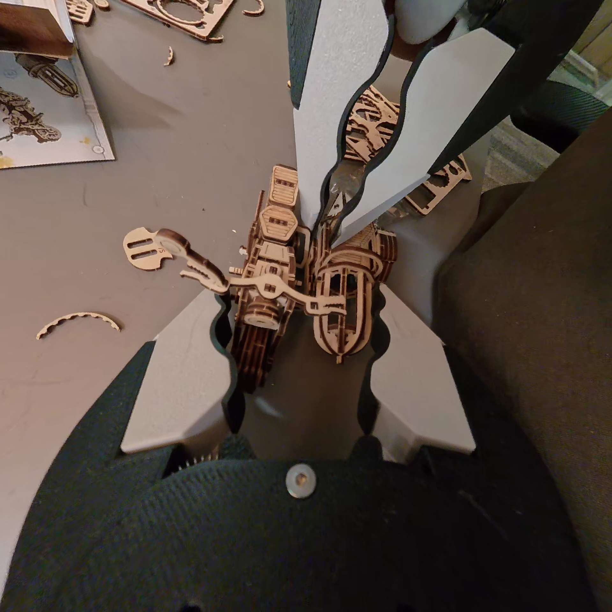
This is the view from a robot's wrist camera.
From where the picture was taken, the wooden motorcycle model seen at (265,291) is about 97 millimetres away.
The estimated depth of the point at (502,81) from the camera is 85 millimetres.
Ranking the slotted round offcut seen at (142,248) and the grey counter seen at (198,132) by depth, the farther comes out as the grey counter.
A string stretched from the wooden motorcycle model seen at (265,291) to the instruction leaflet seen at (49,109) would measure 189 millimetres.
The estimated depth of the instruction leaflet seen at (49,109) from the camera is 155 millimetres.
